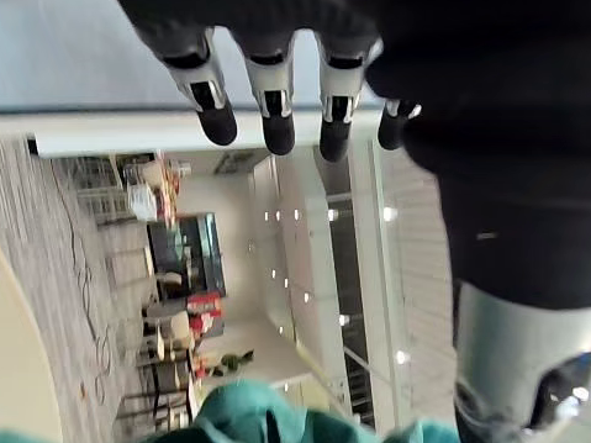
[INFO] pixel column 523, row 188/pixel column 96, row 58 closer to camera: Pixel column 523, row 188.
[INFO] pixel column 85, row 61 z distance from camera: 38.4 cm.
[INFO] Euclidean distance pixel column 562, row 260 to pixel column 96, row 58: 43.3 cm.
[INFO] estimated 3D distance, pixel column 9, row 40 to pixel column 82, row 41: 5.8 cm.
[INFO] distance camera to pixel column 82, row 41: 38.4 cm.
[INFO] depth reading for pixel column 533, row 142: 5.0 cm.
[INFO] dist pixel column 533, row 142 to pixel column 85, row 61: 43.3 cm.
